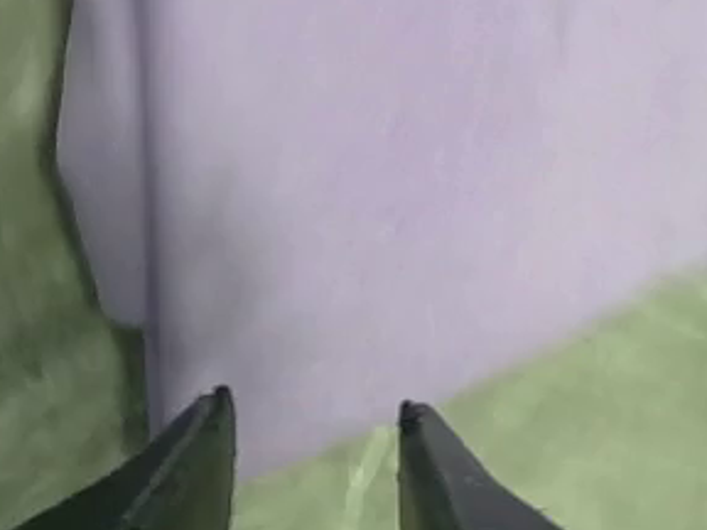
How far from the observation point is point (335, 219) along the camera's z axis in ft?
0.698

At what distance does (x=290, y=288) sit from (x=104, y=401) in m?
0.048

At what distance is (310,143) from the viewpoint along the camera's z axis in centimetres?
20.3

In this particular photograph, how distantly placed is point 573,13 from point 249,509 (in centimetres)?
15.0

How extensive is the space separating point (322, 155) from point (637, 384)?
0.197m

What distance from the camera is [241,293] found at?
0.650 feet

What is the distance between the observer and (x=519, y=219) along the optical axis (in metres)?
0.257

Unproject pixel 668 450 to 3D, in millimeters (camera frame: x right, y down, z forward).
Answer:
(129, 76, 390)

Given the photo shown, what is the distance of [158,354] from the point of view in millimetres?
187

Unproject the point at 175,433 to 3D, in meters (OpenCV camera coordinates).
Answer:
(-0.023, 0.022, 0.123)

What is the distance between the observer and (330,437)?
22.9cm

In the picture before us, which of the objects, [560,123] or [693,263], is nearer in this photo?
[560,123]

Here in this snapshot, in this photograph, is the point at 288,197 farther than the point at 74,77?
Yes

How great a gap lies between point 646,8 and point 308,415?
5.97 inches

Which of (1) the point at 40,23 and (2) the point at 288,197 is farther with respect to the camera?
(2) the point at 288,197

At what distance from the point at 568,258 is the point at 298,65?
4.60 inches

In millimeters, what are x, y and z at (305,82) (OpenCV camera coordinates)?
(-10, -37, 197)

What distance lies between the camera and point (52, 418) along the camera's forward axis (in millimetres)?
174

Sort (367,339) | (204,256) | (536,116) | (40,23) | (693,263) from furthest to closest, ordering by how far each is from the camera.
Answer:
1. (693,263)
2. (536,116)
3. (367,339)
4. (204,256)
5. (40,23)

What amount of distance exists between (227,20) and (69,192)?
0.146 feet

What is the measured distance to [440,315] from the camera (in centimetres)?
24.7

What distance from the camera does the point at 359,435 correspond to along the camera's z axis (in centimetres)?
23.9

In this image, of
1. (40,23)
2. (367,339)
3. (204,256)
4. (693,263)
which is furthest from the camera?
(693,263)
